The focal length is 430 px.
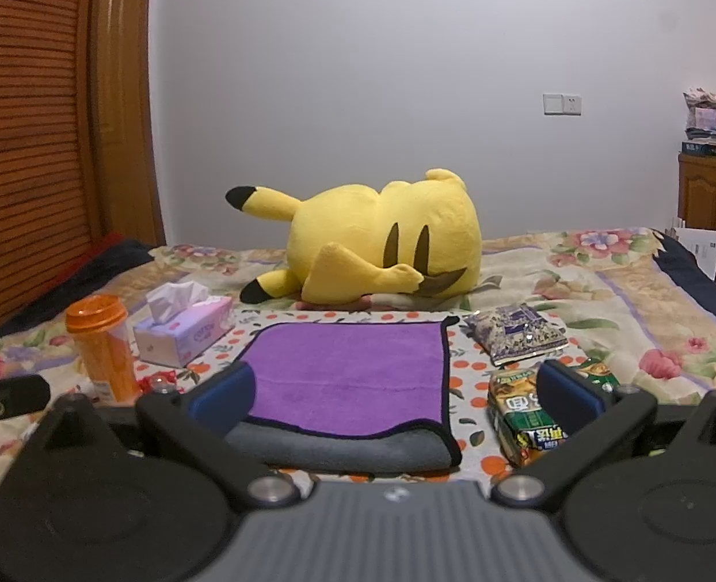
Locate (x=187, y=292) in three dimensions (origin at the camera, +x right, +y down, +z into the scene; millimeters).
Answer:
(-270, 4, 639)

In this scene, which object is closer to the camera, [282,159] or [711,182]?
[711,182]

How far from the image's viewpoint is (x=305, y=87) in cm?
176.0

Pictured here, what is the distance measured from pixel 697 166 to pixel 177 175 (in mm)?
2502

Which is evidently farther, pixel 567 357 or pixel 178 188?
pixel 178 188

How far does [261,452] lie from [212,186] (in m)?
1.89

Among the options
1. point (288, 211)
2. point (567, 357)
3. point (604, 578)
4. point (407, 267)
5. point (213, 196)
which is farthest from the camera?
point (213, 196)

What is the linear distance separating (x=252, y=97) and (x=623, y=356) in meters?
1.87

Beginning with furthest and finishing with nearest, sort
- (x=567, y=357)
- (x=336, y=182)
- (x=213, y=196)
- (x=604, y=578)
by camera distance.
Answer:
(x=213, y=196), (x=336, y=182), (x=567, y=357), (x=604, y=578)

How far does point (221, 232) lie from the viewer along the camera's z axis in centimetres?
209.8

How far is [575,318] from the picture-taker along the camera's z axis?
25.49 inches

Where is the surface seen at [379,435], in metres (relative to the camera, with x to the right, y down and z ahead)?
(0.019, 0.142, 0.402)

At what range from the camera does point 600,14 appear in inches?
53.36

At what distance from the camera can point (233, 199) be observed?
867mm

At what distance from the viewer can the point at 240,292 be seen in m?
0.96

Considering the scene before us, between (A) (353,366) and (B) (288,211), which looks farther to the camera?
(B) (288,211)

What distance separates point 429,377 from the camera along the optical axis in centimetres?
51.4

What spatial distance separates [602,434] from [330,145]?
189.9 centimetres

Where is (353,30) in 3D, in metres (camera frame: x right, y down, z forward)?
(-0.042, -1.145, 1.628)

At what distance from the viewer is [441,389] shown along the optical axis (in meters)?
0.48

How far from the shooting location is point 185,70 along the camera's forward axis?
6.036ft

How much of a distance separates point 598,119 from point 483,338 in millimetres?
1521

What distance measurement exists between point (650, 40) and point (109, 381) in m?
2.20
